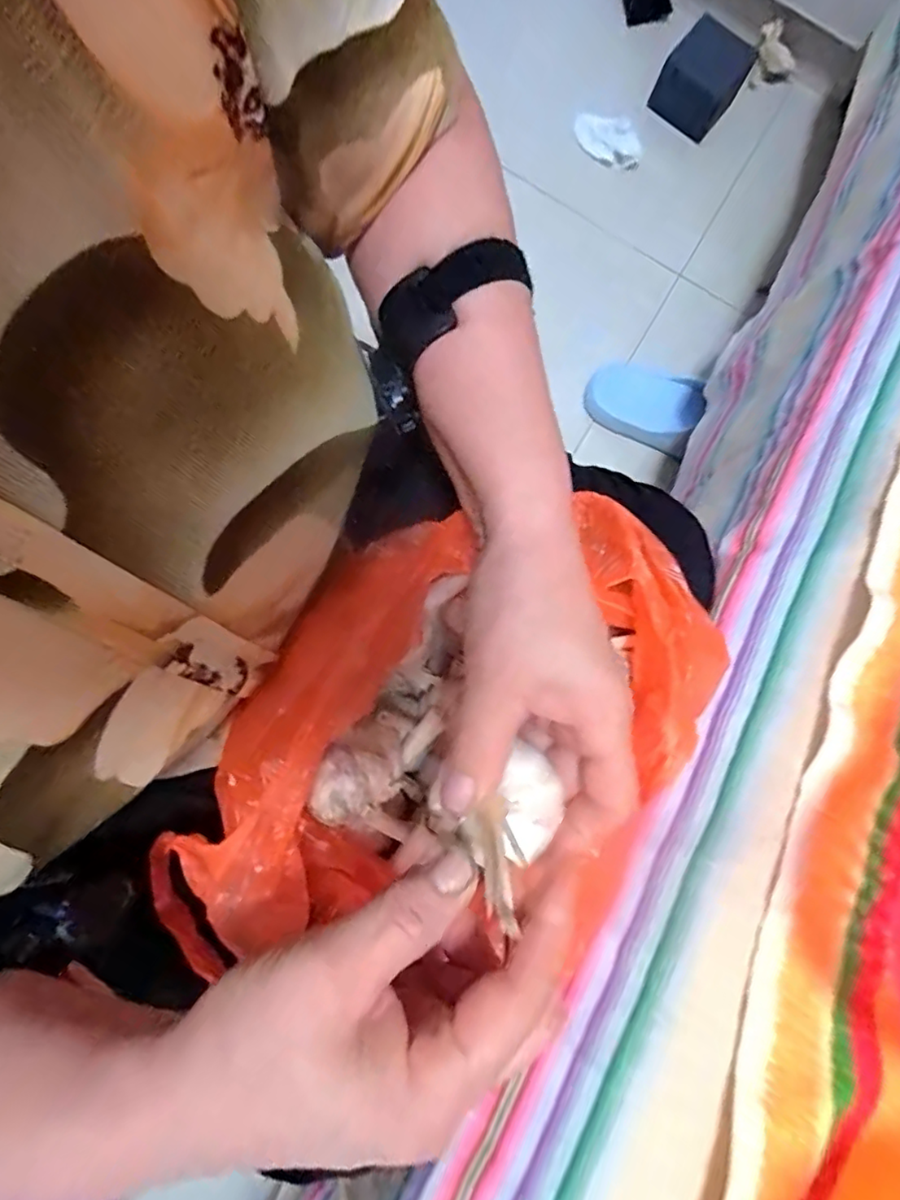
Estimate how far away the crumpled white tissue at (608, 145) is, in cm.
84.5
